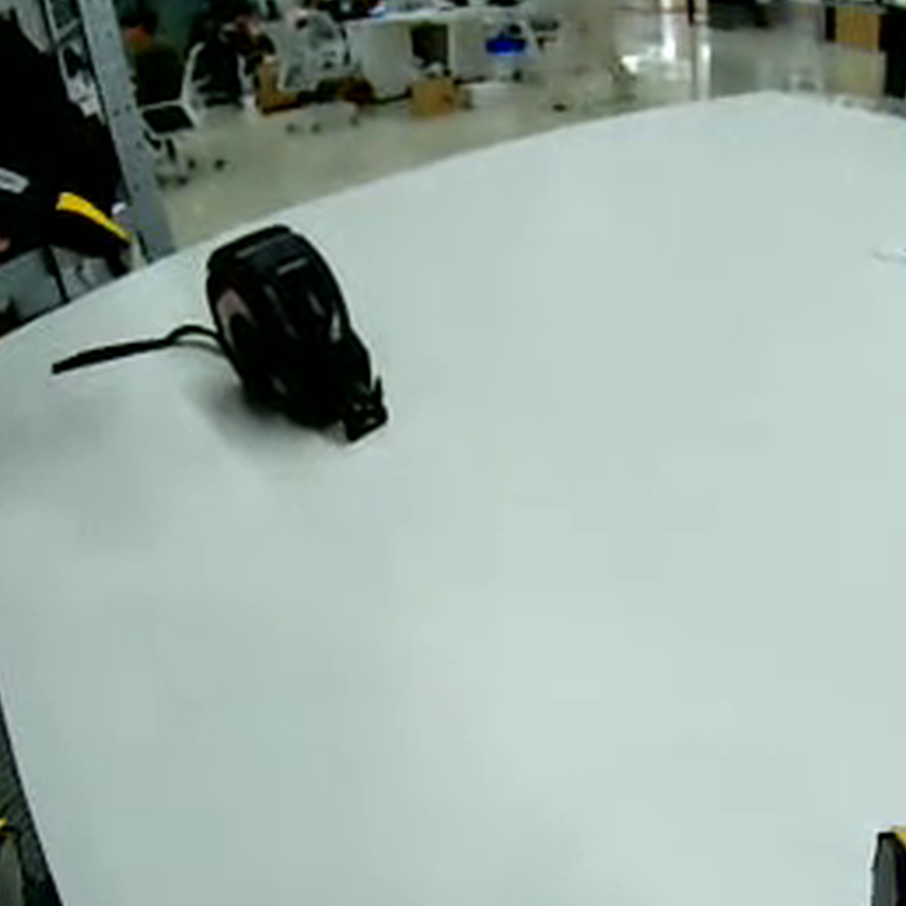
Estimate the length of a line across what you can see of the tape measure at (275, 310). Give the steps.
Actual size ≈ 10.3 cm
Opposite edges: (239, 237), (335, 428)
Size in the image = √((335 - 239)² + (428 - 237)²) = 214 px
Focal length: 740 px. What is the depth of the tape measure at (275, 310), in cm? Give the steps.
Distance from the camera = focal length · actual size / size in the image = 740 · 10.3 / 214 = 35.6 cm
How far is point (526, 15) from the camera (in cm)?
445.4
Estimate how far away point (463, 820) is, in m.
0.184
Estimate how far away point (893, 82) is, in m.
4.102
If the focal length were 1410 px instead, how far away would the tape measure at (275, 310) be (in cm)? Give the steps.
Distance from the camera = focal length · actual size / size in the image = 1410 · 10.3 / 214 = 67.9 cm
